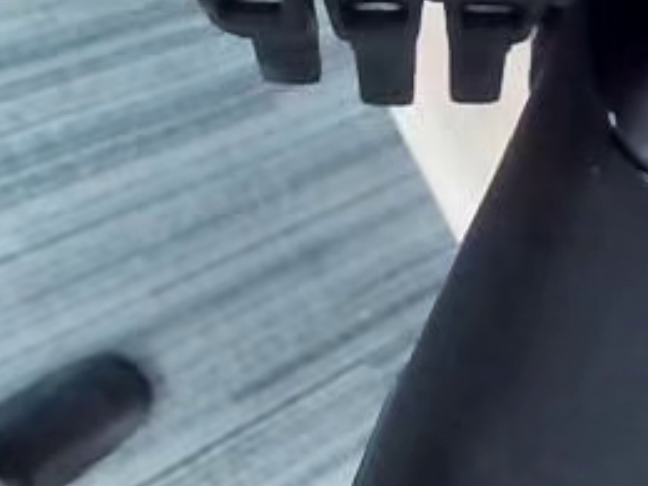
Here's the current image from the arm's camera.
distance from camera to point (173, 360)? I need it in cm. 60
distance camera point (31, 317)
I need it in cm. 59
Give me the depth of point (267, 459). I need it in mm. 595
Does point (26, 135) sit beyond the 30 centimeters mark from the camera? Yes
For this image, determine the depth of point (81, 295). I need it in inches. 23
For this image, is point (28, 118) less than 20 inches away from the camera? No
